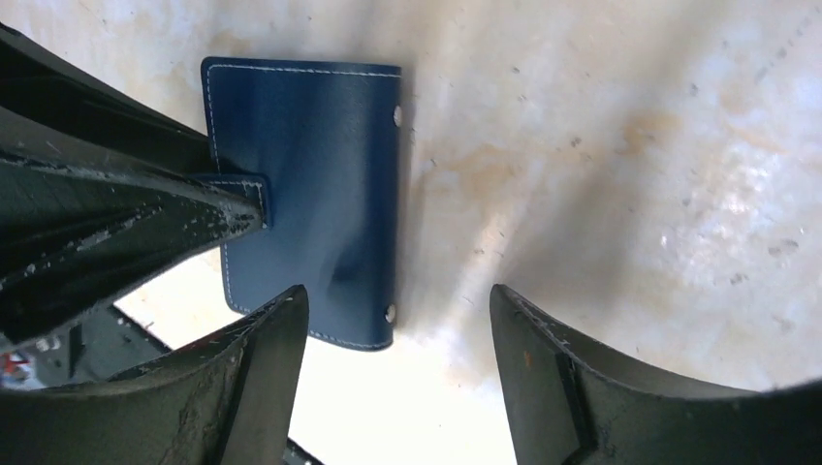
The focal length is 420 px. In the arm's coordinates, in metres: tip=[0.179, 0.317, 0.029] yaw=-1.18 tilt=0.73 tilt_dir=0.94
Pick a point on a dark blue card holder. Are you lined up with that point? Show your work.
Dark blue card holder: at (300, 115)
Spot straight below the gripper: (418, 278)
Offset right in the image ≈ -0.034 m
Offset up in the image ≈ 0.061 m
Image right, in the arm's axes = (cos(yaw), sin(yaw)) = (cos(-1.18), sin(-1.18)) = (0.381, -0.925)
Image up, in the arm's axes = (-sin(yaw), cos(yaw)) = (0.925, 0.381)
Move = offset right × image right + offset up × image up = -0.034 × (0.381, -0.925) + 0.061 × (0.925, 0.381) = (0.043, 0.055) m
Goal = tip + move = (0.179, 0.317) + (0.043, 0.055) = (0.222, 0.372) m
Length of the move = √(0.043² + 0.055²) = 0.070 m
Lined up (within 0.02 m)? 0.070 ≥ 0.02, so no
